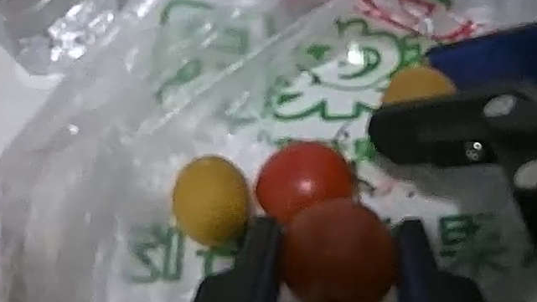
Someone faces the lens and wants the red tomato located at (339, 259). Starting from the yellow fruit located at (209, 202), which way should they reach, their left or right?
left
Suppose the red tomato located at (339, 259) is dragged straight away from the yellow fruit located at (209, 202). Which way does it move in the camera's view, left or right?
right
